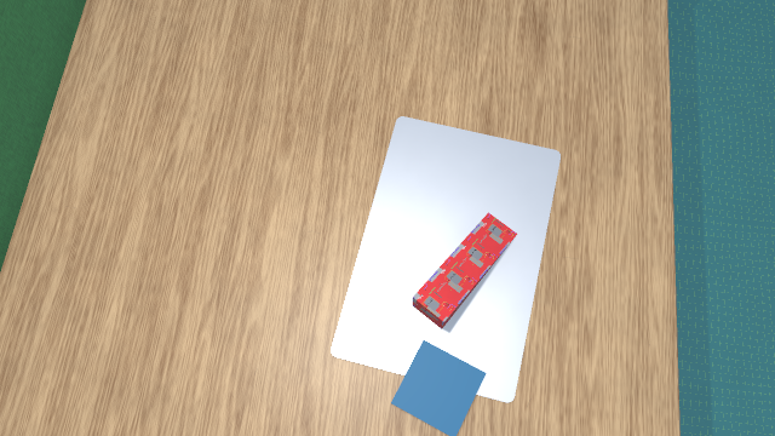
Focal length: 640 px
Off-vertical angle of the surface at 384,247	90 degrees
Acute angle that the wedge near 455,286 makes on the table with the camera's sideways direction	50 degrees
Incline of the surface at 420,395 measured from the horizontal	0 degrees
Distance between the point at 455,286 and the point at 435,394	14.8 cm
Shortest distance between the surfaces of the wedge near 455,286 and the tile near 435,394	2.5 cm
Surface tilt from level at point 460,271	18 degrees
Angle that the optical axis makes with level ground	71 degrees
